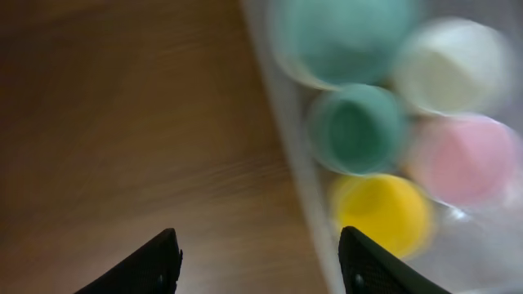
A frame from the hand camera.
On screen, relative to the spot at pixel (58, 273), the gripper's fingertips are higher.
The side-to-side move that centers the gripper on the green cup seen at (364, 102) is 95 millimeters right.
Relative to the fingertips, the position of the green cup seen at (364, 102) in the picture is higher.
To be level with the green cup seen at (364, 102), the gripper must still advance 170 millimeters.
